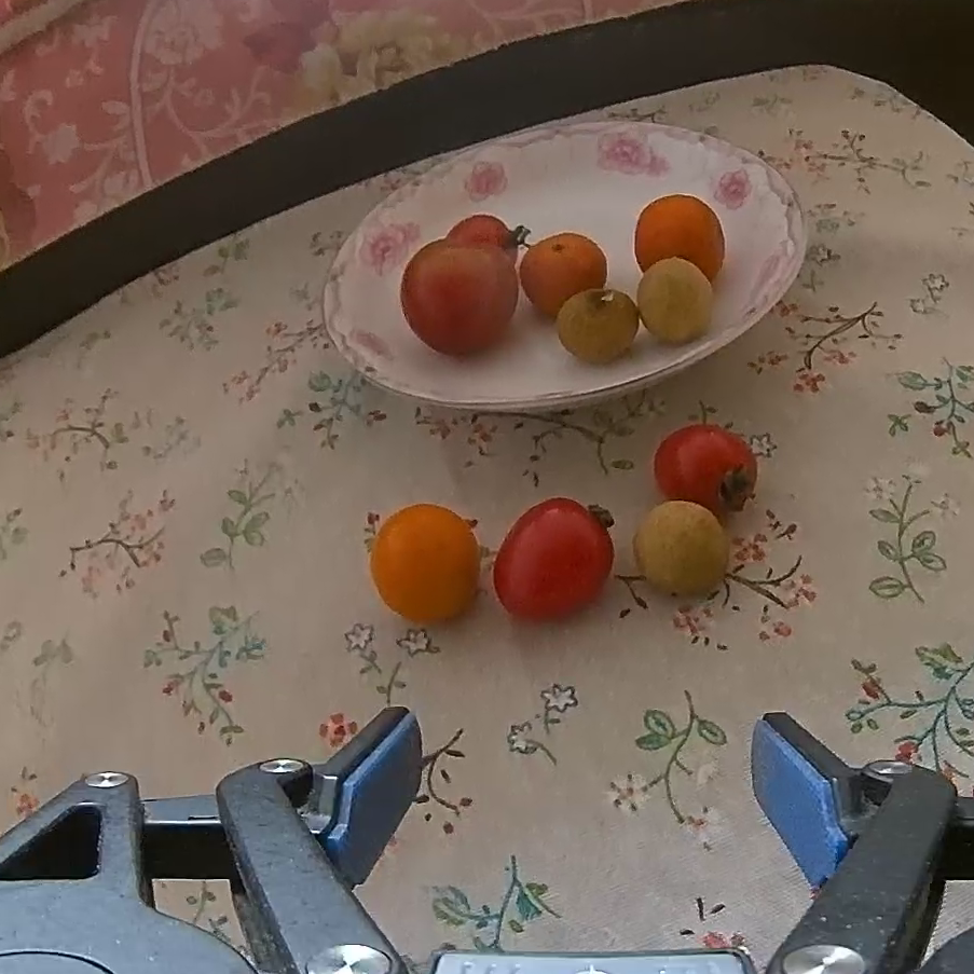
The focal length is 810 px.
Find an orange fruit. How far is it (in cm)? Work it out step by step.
Location: (422, 550)
Edge pixels: (424, 504), (424, 623)
Size in the image = 623 - 504 = 119 px
True size ~ 3.3 cm
Depth = focal length * true size / size in the image = 810 * 3.3 / 119 = 22.5 cm
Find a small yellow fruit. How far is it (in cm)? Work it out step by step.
Location: (680, 540)
Edge pixels: (634, 541), (728, 556)
Size in the image = sqrt((728 - 634)**2 + (556 - 541)**2) = 95 px
True size ~ 2.6 cm
Depth = focal length * true size / size in the image = 810 * 2.6 / 95 = 22.2 cm
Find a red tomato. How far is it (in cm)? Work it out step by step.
Location: (553, 556)
Edge pixels: (553, 498), (553, 618)
Size in the image = 618 - 498 = 120 px
True size ~ 3.3 cm
Depth = focal length * true size / size in the image = 810 * 3.3 / 120 = 22.3 cm
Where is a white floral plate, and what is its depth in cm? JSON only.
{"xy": [590, 176], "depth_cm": 33.9}
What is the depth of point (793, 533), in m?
0.23
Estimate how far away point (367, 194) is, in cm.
39.0
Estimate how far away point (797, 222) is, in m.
0.27
